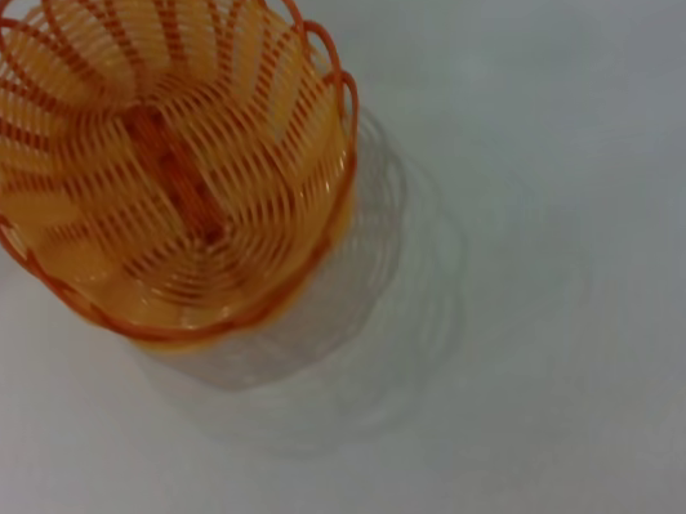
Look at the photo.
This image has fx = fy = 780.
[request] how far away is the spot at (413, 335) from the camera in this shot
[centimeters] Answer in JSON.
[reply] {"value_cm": 28.4}
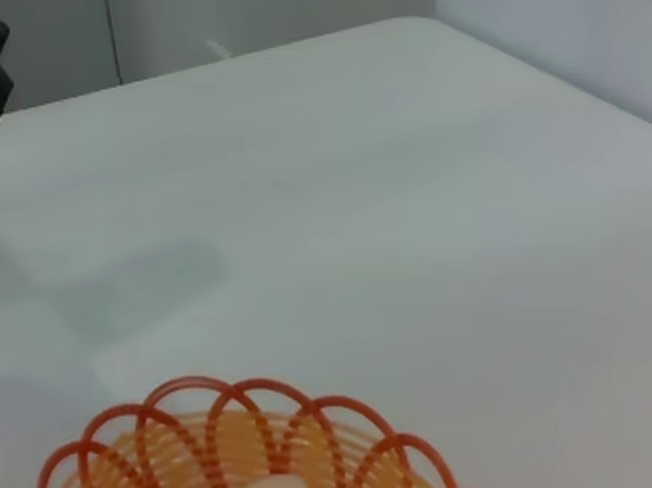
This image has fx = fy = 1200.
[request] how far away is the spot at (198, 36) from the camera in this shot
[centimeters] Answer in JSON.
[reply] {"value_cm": 154.6}
